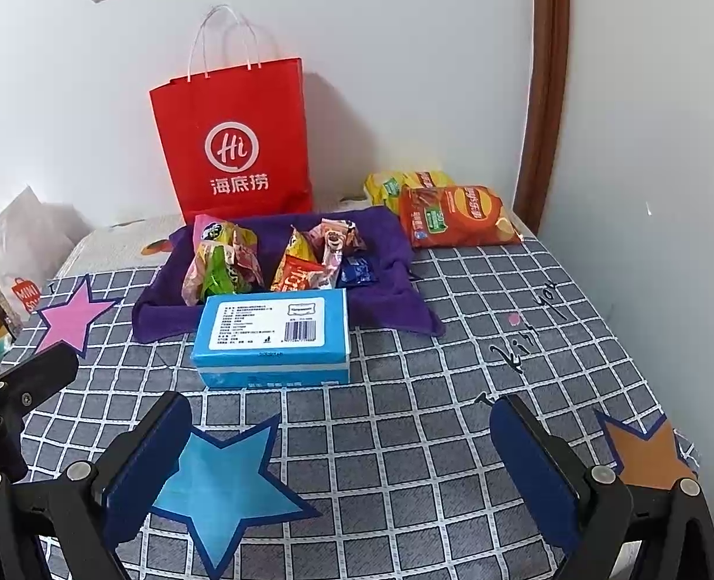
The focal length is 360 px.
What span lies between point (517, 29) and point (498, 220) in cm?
40.5

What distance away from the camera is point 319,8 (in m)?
0.464

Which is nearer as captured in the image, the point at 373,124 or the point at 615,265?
the point at 615,265

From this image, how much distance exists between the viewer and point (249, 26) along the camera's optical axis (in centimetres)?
46.4

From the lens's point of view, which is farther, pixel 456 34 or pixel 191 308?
pixel 456 34

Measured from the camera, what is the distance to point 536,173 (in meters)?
0.683

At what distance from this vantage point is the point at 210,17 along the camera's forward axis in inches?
17.24

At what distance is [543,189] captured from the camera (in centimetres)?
69.4

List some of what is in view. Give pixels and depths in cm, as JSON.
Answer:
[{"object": "yellow chip bag", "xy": [398, 184], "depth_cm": 59.6}, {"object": "orange-red chip bag", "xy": [457, 217], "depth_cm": 53.0}]

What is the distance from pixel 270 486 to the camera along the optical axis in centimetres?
27.2

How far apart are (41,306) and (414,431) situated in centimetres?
61.3

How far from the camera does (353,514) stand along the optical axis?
256 mm

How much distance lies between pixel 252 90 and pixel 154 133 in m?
0.255

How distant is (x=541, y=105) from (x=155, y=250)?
2.580 ft

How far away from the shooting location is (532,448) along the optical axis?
0.275ft

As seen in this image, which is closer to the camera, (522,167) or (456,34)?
(456,34)

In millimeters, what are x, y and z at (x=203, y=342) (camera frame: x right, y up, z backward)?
(-151, -52, -331)

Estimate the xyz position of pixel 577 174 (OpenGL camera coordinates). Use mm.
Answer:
(430, 222, -579)
